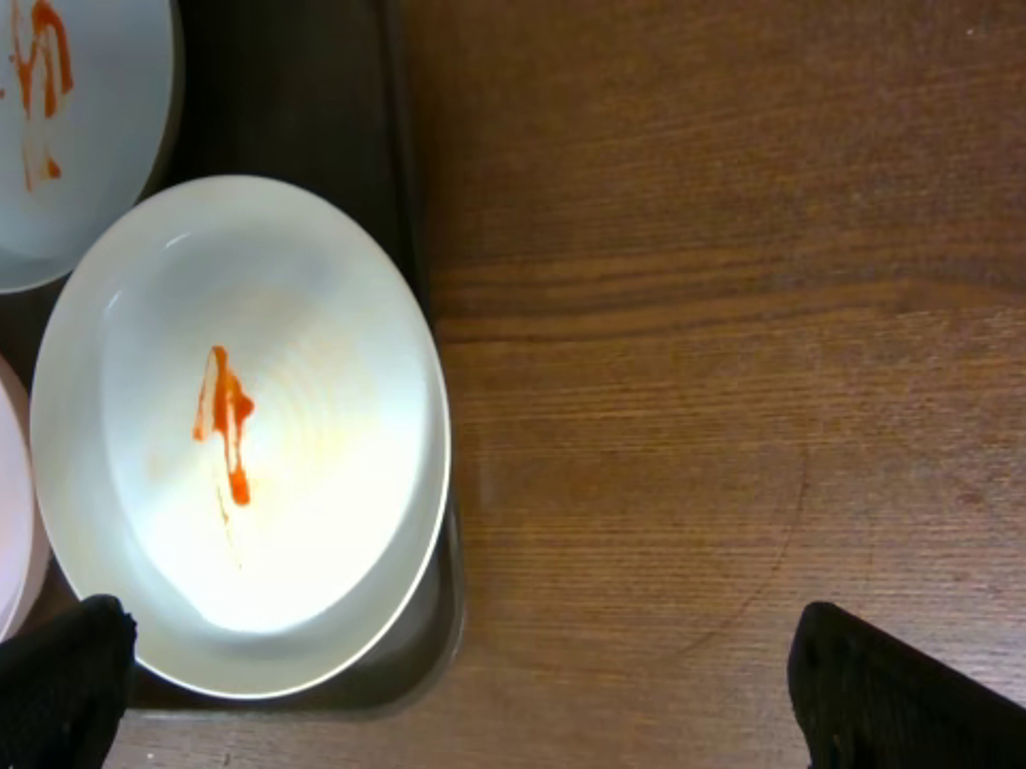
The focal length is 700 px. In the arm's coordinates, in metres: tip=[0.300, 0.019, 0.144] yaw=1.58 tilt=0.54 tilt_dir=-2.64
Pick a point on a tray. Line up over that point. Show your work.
Tray: at (296, 88)
Spot straight below the gripper: (577, 500)
Offset right in the picture: about -0.110 m
Offset up in the picture: about 0.158 m
Picture right, in the arm's axes = (cos(yaw), sin(yaw)) = (cos(1.58), sin(1.58)) = (-0.009, 1.000)
Picture up, in the arm's axes = (-sin(yaw), cos(yaw)) = (-1.000, -0.009)
Move = offset right * picture right + offset up * picture up = -0.110 * (-0.009, 1.000) + 0.158 * (-1.000, -0.009) = (-0.157, -0.111) m
Goal = tip + move = (0.300, 0.019) + (-0.157, -0.111) = (0.143, -0.092) m
Distance to move = sqrt((-0.157)^2 + (-0.111)^2) = 0.192 m
Lined up before the move (within 0.02 m)? 0.192 >= 0.02, so no
